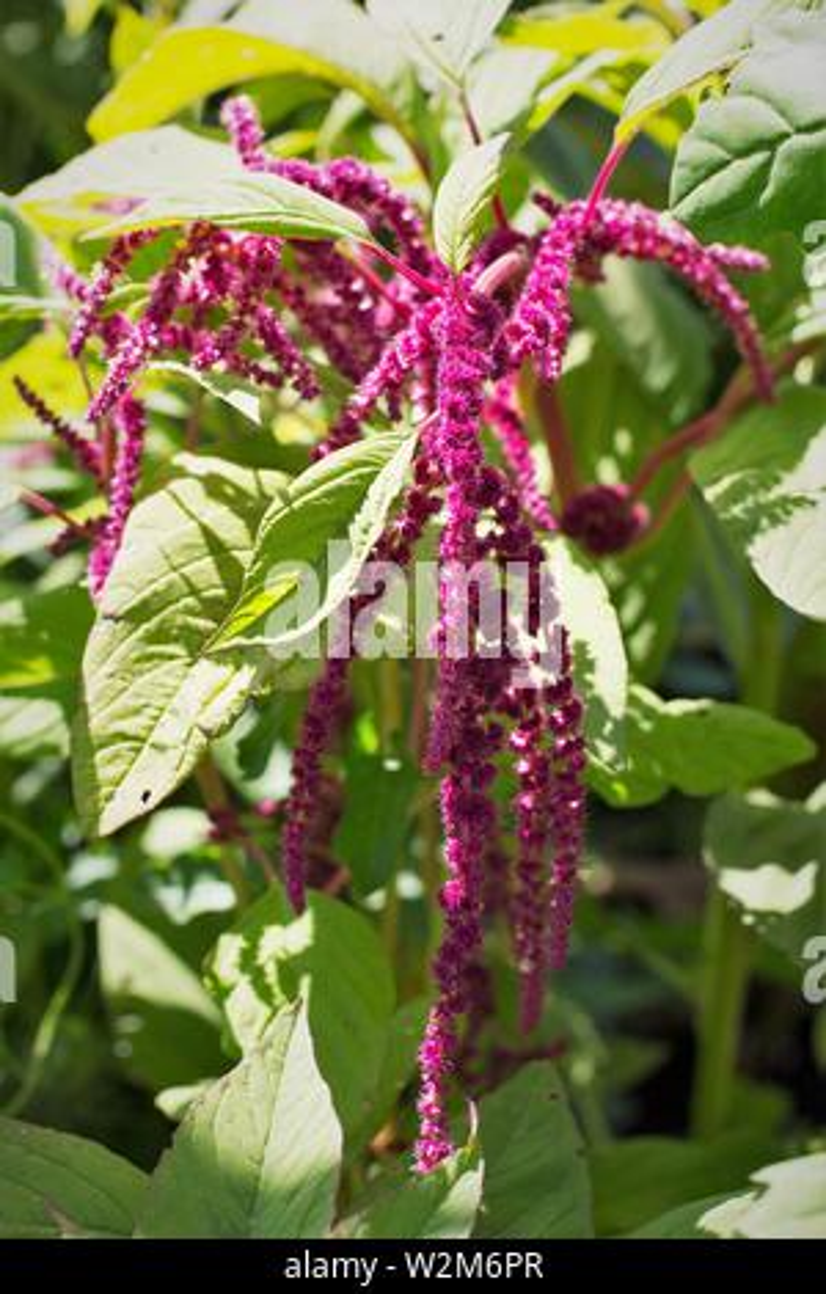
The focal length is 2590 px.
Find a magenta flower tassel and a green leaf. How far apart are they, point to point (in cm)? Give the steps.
Magenta flower tassel: pixel (119, 491), depth ≈ 90.1 cm
Green leaf: pixel (166, 640), depth ≈ 89.6 cm
Difference in the image plane ≈ 5.4 cm
Depth difference = 90.1 − 89.6 = 0.5 cm
Distance = √(difference in the image plane² + depth difference²) = √(5.4² + 0.5²) = 5.4 cm
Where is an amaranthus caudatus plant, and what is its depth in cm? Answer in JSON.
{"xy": [455, 485], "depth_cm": 82.2}
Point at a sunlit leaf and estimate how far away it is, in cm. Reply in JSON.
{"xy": [254, 1152], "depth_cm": 83.2}
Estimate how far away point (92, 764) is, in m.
0.891
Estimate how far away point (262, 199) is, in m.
0.832
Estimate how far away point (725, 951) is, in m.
1.278
